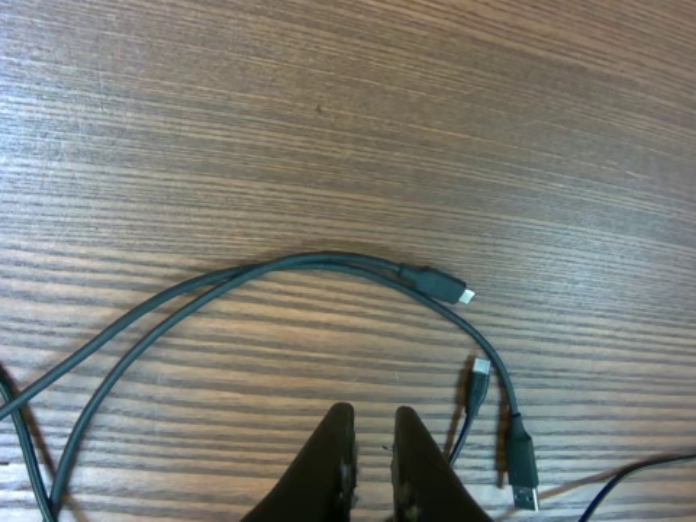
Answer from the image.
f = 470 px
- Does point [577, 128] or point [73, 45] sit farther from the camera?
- Point [577, 128].
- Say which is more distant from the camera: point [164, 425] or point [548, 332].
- Point [548, 332].
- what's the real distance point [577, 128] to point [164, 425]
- Roughly 24 cm.
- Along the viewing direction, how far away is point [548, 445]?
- Roughly 25 cm.
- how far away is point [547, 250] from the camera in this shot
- Roughly 23 cm.
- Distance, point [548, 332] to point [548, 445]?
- Roughly 6 cm.
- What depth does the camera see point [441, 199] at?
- Roughly 22 cm.
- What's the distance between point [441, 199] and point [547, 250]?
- Roughly 6 cm.
